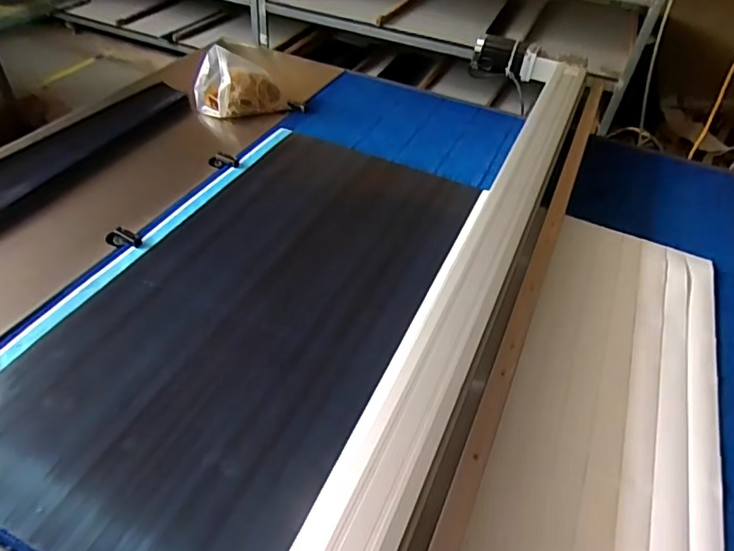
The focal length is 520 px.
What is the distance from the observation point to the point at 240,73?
4.059 feet

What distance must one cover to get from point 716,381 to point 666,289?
18.4cm

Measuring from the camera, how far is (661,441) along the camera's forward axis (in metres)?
0.697

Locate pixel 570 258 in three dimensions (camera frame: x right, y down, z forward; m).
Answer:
(0.368, -0.031, 0.938)

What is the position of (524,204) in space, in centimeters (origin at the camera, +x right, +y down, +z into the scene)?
(27.0, -12.2, 89.3)

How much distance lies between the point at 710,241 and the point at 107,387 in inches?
43.22

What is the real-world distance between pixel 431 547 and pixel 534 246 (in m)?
0.500

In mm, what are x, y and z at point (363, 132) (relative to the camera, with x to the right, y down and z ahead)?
(-8, -335, 1214)

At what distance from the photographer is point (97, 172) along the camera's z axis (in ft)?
3.458

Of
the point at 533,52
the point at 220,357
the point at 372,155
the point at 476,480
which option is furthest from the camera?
the point at 533,52

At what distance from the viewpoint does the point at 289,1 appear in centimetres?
261.1

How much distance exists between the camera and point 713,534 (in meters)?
0.615

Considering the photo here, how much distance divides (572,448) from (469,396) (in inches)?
6.43

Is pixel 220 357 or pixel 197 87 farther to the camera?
pixel 197 87

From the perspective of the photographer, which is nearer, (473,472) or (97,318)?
(473,472)

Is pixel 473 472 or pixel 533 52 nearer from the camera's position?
pixel 473 472

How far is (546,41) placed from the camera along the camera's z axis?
7.943ft

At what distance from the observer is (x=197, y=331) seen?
78.1cm

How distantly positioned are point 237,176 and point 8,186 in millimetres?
403

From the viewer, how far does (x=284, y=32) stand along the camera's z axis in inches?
105.21

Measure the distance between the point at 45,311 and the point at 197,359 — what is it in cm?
25.4

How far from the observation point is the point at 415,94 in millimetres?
1398

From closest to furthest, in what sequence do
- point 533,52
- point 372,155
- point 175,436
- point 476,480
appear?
point 476,480
point 175,436
point 372,155
point 533,52
